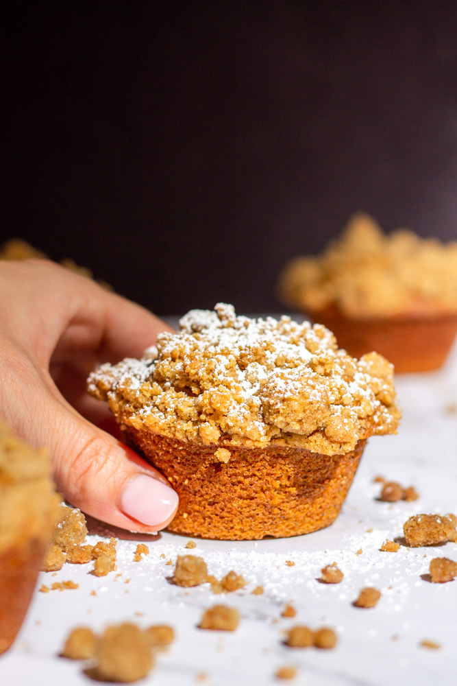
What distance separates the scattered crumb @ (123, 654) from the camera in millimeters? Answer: 207
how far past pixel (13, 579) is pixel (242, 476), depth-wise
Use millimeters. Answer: 59
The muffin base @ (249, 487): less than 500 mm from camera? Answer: Yes.
